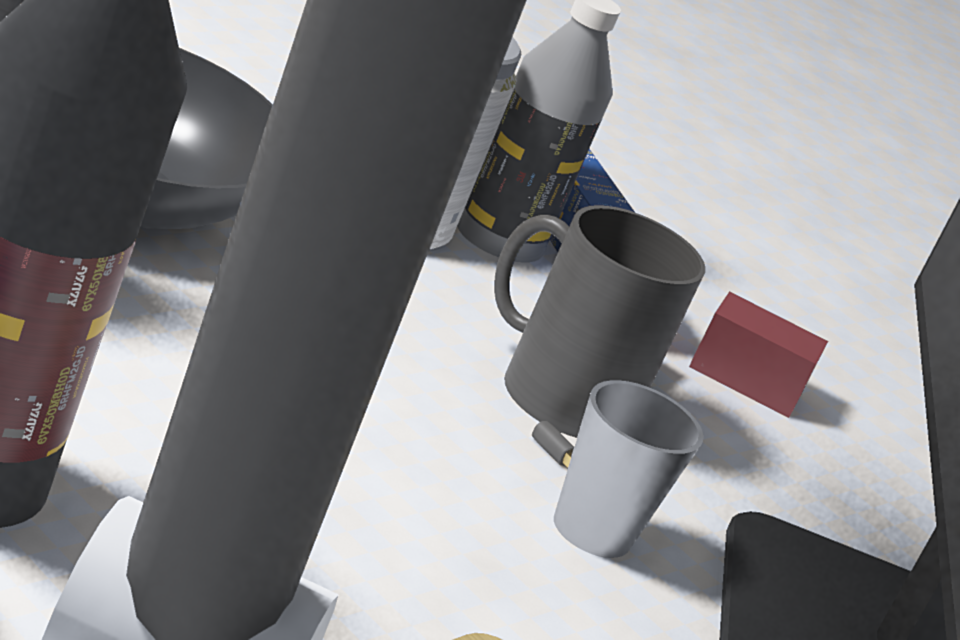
(1) So how far away from us is the block near x=758, y=354 in this picture, in feet? Use a full sentence.
Solution: Along the camera's viewing axis, the block near x=758, y=354 is 5.0 feet out.
(2) How far from the bottle near x=544, y=132 is the plug near x=553, y=442, in feet? Use a full sentence.
Solution: From the plug near x=553, y=442 to the bottle near x=544, y=132 it is 0.8 feet.
(3) From the camera's viewpoint, is point x=591, y=176 closer in than the mug near x=595, y=309? Yes or no?
Solution: no
